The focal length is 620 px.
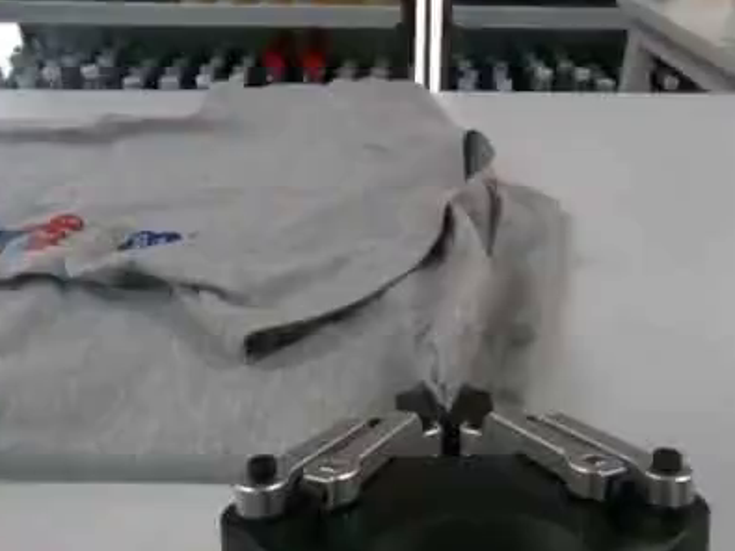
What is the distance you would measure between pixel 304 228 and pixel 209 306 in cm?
8.3

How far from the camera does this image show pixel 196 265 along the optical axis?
294 millimetres

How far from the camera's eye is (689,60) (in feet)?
2.671

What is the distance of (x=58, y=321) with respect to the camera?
0.270 meters

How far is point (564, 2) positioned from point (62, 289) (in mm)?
1134

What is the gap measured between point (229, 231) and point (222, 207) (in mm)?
31

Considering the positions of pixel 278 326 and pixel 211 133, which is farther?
pixel 211 133

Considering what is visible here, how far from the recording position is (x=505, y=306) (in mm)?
278

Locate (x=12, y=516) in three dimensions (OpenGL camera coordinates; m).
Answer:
(-0.110, -0.075, -0.202)

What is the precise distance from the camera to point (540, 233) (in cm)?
33.0

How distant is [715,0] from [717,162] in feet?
2.105

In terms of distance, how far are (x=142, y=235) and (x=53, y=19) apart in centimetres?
109.6

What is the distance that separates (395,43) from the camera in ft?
4.564

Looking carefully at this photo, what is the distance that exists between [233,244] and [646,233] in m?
0.224

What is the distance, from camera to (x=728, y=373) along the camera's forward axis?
0.239 m

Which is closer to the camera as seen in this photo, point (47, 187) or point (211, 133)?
point (47, 187)

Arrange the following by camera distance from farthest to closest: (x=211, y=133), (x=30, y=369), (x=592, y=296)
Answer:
(x=211, y=133) → (x=592, y=296) → (x=30, y=369)

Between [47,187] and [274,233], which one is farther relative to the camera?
[47,187]

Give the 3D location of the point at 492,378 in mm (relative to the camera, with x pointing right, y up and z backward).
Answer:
(50, -41, -241)

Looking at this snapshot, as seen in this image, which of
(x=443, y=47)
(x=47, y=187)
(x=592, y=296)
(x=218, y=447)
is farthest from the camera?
(x=443, y=47)

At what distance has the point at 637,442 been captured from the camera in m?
0.212

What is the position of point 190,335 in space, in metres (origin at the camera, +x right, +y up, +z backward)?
(-0.071, -0.025, -0.258)

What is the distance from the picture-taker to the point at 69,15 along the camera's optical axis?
3.936 feet
